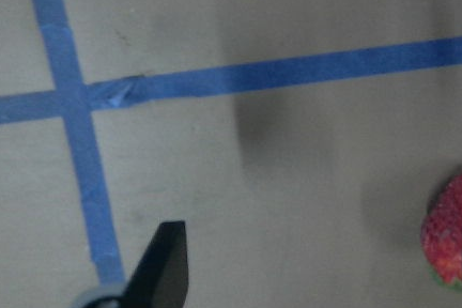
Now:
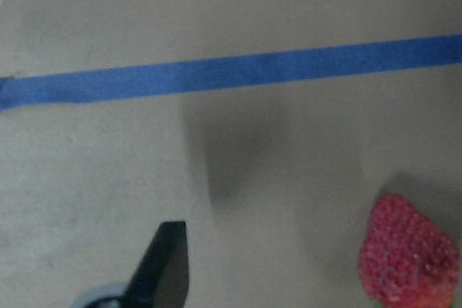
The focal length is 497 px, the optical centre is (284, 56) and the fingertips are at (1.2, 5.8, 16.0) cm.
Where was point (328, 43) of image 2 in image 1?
[427, 37]
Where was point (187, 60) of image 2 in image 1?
[297, 56]
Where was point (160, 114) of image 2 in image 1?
[274, 106]
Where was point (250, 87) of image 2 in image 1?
[355, 79]
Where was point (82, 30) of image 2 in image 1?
[204, 32]
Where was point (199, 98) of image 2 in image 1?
[309, 90]
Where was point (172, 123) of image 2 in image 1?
[285, 113]
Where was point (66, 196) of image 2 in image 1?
[190, 178]
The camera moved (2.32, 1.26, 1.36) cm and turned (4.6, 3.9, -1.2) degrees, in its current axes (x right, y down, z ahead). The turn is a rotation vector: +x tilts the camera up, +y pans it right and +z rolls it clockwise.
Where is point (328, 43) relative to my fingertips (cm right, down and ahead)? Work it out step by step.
In image 1: (427, 37)
Lens distortion: small
Without the rotation = (427, 37) rotated by (-4.6, -3.9, 1.2) degrees = (391, 80)
Shift in x = 391 − 328 = 63 px
Pixels from centre = 391 − 284 = 107 px
Depth = (focal length × move right − pixels from centre × move ahead) / shift = (497 × 2.32 − 107 × 1.36) / 63 = (1153.04 − 145.52) / 63 = 1007.52 / 63 = 16.0 cm
Right of the camera = (x − centre x) × depth / focal length = (328 − 284) × 16.0 / 497 = 1.4 cm
Down from the camera = (y − centre y) × depth / focal length = (43 − 56) × 16.0 / 497 = -0.4 cm
From the fingertips = (right, down, depth) − fingertips = (1.4, -0.4, 16.0) − (1.2, 5.8, 16.0) = (0.2, -6.2, 0.0) cm
Between the fingers? no
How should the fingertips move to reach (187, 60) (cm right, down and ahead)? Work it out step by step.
In image 1: (297, 56)
Lens distortion: small
Without the rotation = (297, 56) rotated by (-4.6, -3.9, 1.2) degrees = (263, 96)
Shift in x = 263 − 187 = 76 px
Pixels from centre = 263 − 284 = -21 px
Depth = (focal length × move right − pixels from centre × move ahead) / shift = (497 × 2.32 − (-21) × 1.36) / 76 = (1153.04 − (-28.56)) / 76 = 1181.6 / 76 = 15.5 cm
Right of the camera = (x − centre x) × depth / focal length = (187 − 284) × 15.5 / 497 = -3.0 cm
Down from the camera = (y − centre y) × depth / focal length = (60 − 56) × 15.5 / 497 = 0.1 cm
From the fingertips = (right, down, depth) − fingertips = (-3.0, 0.1, 15.5) − (1.2, 5.8, 16.0) = (-4.2, -5.7, -0.5) cm
Between the fingers? no
